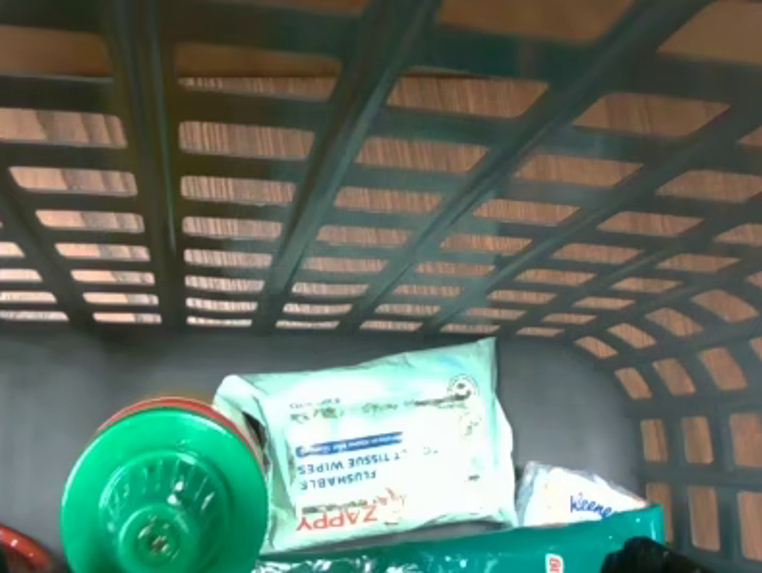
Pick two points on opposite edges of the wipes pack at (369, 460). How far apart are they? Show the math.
Actual size ≈ 6.9 cm
Endpoints: (356, 363), (380, 534)
Apparent size = √((380 − 356)² + (534 − 363)²) = 173 px
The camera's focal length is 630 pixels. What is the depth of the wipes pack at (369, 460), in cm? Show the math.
Depth = focal length × actual size / apparent size = 630 × 6.9 / 173 = 25.1 cm
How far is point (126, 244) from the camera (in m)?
0.178
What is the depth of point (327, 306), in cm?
23.1
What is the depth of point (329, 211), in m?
0.156
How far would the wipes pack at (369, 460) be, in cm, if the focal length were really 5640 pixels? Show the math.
Depth = focal length × actual size / apparent size = 5640 × 6.9 / 173 = 224.9 cm
